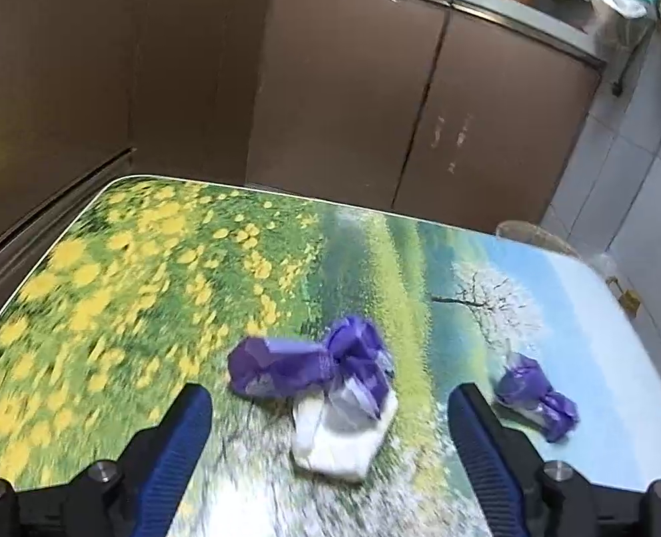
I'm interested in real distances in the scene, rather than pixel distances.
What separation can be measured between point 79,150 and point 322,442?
17.40 inches

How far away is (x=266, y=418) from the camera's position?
0.723ft

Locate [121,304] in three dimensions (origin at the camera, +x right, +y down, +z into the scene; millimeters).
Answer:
(-148, 25, 263)

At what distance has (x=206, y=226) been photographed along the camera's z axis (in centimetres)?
35.6

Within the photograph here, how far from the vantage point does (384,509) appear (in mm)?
187

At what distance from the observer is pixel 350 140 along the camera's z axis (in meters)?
1.096

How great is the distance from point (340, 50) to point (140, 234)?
0.844 meters

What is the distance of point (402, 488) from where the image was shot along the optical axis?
0.648 feet

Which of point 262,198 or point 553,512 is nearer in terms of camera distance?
point 553,512

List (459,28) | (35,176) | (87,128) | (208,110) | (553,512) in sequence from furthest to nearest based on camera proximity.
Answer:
(459,28), (208,110), (87,128), (35,176), (553,512)

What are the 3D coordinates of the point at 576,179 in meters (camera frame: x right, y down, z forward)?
(0.672, -0.248, 0.958)

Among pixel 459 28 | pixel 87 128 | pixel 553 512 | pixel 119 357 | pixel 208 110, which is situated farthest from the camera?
pixel 459 28

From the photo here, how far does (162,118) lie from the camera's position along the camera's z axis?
607mm

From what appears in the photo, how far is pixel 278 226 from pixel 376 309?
128 millimetres

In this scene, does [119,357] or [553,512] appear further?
[119,357]

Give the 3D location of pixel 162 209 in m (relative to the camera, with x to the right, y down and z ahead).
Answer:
(-0.160, -0.057, 0.365)

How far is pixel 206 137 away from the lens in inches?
32.30

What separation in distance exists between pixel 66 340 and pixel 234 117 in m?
0.834

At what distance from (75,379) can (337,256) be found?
0.764 ft

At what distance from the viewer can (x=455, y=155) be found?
1070 millimetres

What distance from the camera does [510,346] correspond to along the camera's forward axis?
1.010ft

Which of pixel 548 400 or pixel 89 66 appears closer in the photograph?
pixel 548 400

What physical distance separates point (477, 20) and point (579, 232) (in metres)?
0.613
